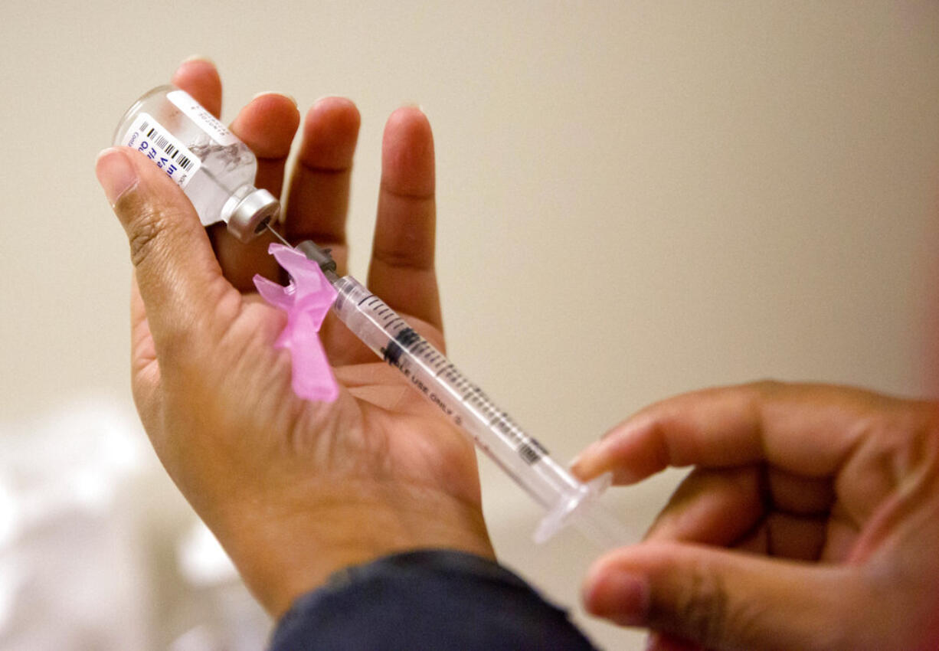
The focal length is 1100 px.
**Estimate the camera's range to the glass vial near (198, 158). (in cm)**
Approximately 27.2 cm.

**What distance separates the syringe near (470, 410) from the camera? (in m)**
About 0.256 m from the camera.

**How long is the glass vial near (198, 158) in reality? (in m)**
0.045 m, roughly.

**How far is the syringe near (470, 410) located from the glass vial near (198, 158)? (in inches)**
Around 3.6 in.

